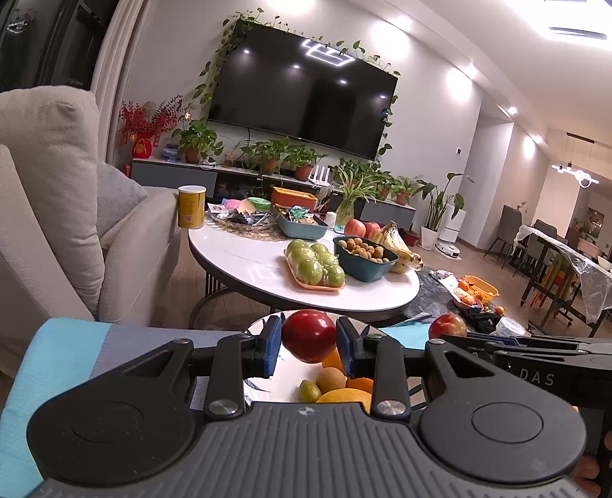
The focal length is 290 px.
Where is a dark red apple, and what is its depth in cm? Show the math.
Pixel: (308, 335)
Opposite edges: (308, 309), (308, 363)
Apparent size = 363 − 309 = 54 px
Physical size ≈ 2.8 cm
Depth = focal length × physical size ÷ apparent size = 290 × 2.8 ÷ 54 = 15.0 cm
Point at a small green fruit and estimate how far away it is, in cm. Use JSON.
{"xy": [309, 390], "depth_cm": 21.5}
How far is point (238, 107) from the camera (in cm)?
208.2
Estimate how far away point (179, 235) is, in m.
0.945
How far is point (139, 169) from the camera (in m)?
1.813
